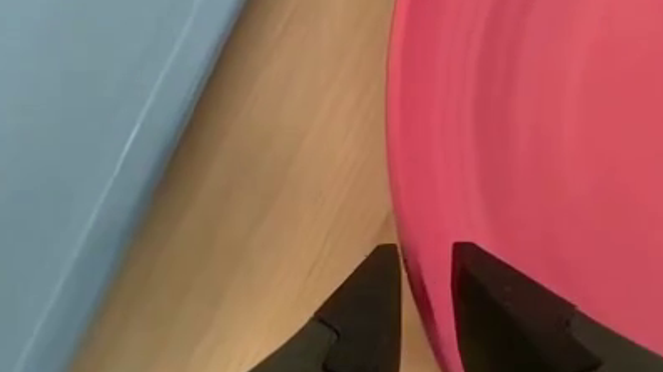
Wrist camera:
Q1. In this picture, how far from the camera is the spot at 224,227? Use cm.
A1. Close to 14.2 centimetres.

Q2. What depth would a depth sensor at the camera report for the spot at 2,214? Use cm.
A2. It's 13.8 centimetres away.

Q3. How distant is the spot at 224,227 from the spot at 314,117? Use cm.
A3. I'd say 3.7 centimetres.

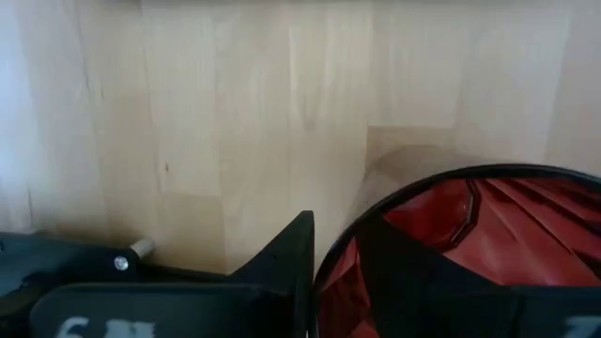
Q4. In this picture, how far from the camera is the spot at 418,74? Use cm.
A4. Close to 15.8 centimetres.

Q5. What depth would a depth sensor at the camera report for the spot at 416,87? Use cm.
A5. It's 16.0 centimetres away.

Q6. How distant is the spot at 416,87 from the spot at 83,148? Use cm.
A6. I'd say 22.6 centimetres.

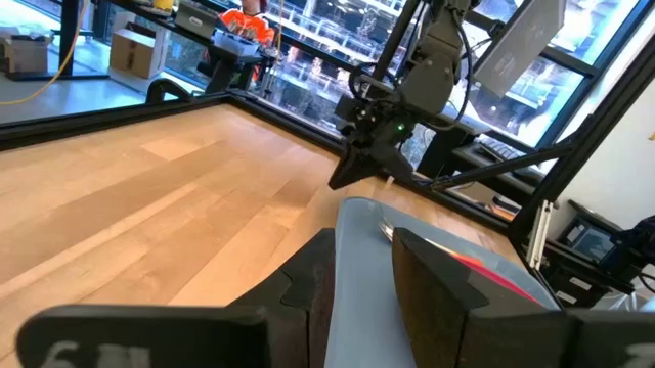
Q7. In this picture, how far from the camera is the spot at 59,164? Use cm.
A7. Close to 34.4 centimetres.

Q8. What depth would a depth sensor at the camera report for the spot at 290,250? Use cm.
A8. It's 38.4 centimetres away.

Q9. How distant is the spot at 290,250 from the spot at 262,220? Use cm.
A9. I'd say 5.9 centimetres.

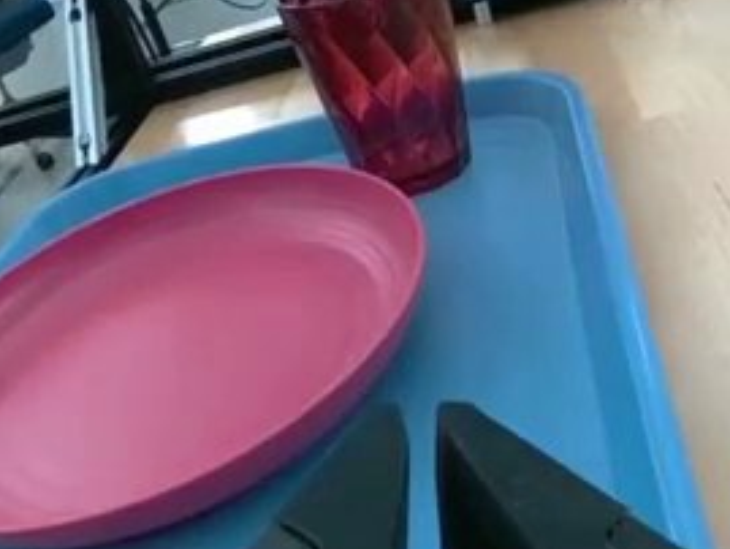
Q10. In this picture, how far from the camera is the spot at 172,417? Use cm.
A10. Close to 36.4 centimetres.

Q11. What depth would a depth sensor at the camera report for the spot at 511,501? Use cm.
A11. It's 8.0 centimetres away.

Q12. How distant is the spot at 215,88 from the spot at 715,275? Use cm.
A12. I'd say 53.5 centimetres.

